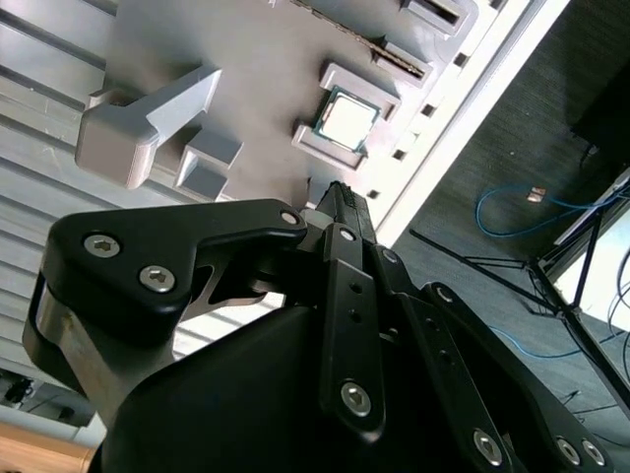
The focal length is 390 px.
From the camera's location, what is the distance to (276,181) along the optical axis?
0.323 m

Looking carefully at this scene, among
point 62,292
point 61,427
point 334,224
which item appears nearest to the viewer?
point 62,292

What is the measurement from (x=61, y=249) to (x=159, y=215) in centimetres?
2.4

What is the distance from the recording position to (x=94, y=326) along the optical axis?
74 mm

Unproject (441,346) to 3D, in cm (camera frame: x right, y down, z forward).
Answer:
(2.9, 2.6, 8.9)

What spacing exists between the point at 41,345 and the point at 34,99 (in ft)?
0.978

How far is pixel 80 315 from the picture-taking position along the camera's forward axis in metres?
0.075

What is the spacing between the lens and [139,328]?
0.072m

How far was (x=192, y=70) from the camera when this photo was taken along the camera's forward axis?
0.279 m

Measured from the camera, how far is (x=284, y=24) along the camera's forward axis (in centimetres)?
26.1

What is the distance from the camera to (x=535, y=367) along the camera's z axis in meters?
1.662

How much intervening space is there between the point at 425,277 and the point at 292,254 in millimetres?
1405

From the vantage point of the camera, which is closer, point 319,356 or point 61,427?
point 319,356

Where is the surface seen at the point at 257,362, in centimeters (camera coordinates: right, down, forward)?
(-1.0, 2.4, 7.2)

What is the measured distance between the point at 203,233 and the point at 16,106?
0.316 m

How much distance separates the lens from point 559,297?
106.8cm

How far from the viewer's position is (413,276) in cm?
144.5

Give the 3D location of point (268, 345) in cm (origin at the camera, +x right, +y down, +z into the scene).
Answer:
(-0.9, 2.2, 7.7)

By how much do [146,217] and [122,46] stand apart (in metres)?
0.245

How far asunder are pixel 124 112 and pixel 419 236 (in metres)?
1.245

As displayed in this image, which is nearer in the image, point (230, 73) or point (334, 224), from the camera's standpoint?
point (334, 224)

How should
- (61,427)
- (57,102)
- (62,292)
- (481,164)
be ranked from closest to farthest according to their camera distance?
(62,292)
(57,102)
(61,427)
(481,164)

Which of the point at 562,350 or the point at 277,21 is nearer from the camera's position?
the point at 277,21
